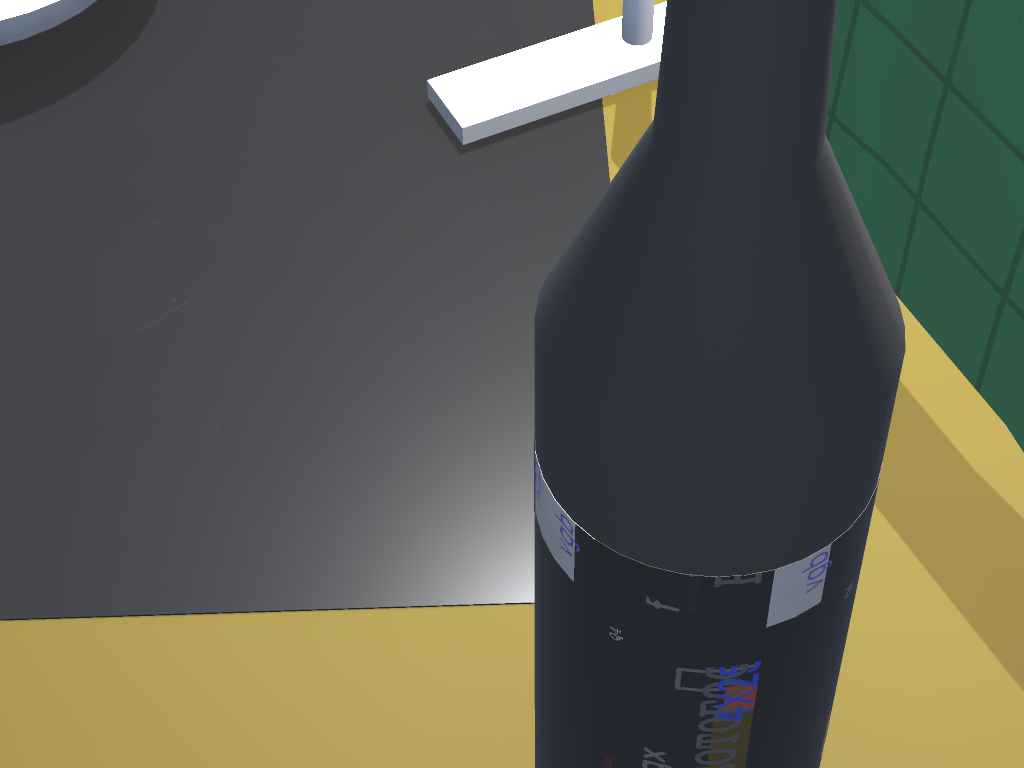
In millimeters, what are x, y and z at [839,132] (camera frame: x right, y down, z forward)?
(99, -76, 600)

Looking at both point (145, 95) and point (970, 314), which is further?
point (145, 95)

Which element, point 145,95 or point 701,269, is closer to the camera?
point 701,269

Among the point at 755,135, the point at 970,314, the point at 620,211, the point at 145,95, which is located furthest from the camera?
the point at 145,95

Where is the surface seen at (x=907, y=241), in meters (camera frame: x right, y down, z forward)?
(0.117, -0.042, 0.588)

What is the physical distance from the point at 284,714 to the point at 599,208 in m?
0.231

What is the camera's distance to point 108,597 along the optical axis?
1.939ft

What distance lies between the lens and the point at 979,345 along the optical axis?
56.9 centimetres

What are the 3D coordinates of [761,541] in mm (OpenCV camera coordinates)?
(51, 32, 403)

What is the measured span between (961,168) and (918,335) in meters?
0.118

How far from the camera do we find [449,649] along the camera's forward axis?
57.8 centimetres

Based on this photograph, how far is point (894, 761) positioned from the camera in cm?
55.2

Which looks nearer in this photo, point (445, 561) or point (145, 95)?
point (445, 561)

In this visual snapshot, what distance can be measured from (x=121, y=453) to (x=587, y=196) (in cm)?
19.0

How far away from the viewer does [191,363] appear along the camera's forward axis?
2.143ft

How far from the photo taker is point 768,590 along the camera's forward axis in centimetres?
41.7

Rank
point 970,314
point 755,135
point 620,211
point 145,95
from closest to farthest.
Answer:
point 755,135 < point 620,211 < point 970,314 < point 145,95

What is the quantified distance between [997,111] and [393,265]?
9.13 inches

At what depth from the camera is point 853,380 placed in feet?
1.265

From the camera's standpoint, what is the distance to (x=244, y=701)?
567 mm

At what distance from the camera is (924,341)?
2.158 ft

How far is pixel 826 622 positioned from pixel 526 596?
0.532ft

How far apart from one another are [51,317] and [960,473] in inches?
11.91
